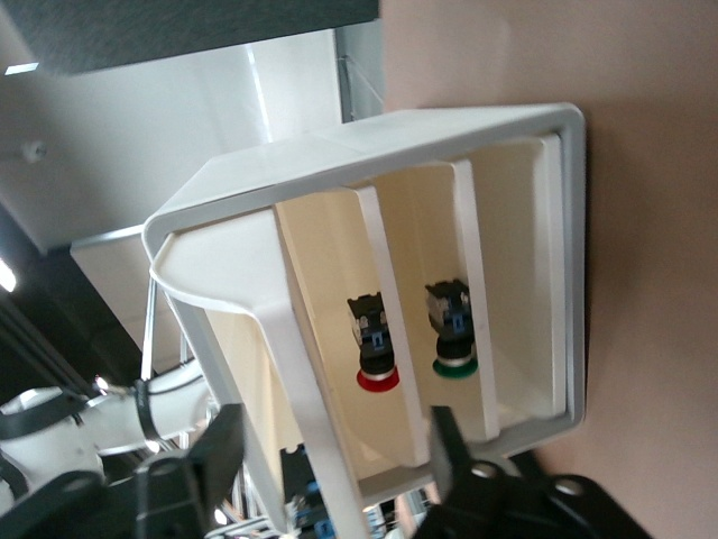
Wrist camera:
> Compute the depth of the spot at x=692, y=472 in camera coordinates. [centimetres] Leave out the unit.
28.4
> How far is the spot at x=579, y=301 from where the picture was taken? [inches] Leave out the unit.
13.4
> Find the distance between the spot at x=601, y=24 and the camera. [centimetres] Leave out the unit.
26.5
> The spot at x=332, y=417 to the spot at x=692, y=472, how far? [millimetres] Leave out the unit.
252
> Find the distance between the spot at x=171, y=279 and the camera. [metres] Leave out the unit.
0.193
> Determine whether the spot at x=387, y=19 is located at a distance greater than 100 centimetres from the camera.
Nope.
